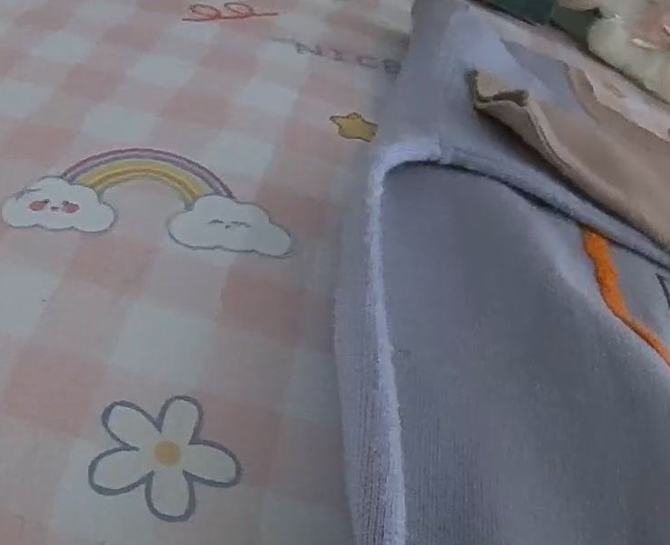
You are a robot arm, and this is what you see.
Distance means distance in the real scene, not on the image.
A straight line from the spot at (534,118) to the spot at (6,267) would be 0.247 metres long.
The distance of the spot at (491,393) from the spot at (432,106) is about 0.171 metres.
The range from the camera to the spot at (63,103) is 0.269 metres.
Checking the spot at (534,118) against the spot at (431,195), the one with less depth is the spot at (431,195).
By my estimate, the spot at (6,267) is 0.200 metres from the camera.
